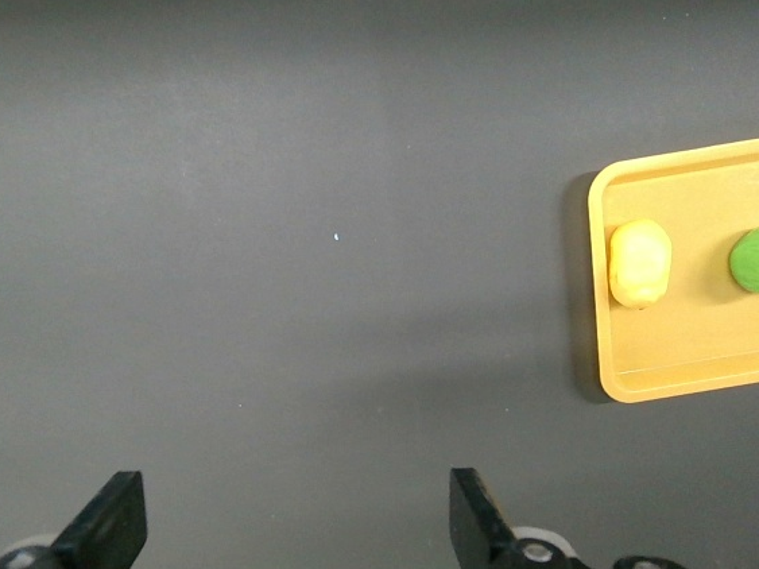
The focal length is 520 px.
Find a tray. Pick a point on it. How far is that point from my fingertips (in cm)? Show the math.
Where the fingertips would meet: at (299, 504), depth ~ 16.4 cm
Tray: at (692, 341), depth ~ 58.9 cm
Forward = object depth - fingertip depth = 58.9 - 16.4 = 42.5 cm
Right of the fingertips ~ 42.0 cm
Down from the fingertips ~ -2.2 cm
Straight-line distance = sqrt(forward**2 + right**2 + down**2) = sqrt(42.5**2 + 42.0**2 + (-2.2)**2) = 59.8 cm
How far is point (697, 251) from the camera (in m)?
0.569
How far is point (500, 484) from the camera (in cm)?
62.2
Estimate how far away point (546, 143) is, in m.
0.551
